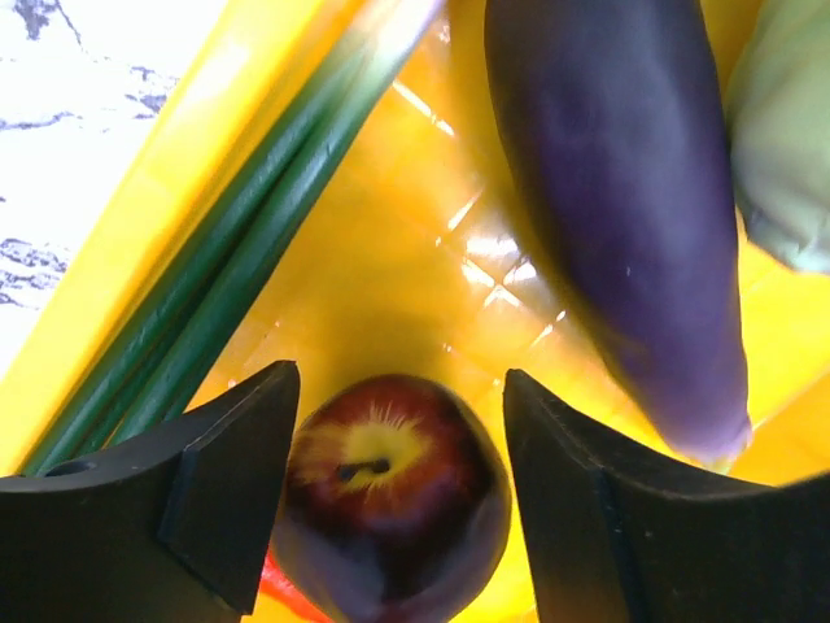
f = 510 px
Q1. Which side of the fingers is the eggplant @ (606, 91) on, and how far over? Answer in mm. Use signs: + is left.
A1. -46

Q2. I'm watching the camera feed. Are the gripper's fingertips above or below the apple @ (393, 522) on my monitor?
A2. above

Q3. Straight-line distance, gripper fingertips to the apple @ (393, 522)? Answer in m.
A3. 0.045

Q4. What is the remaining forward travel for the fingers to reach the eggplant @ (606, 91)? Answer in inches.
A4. 1.0

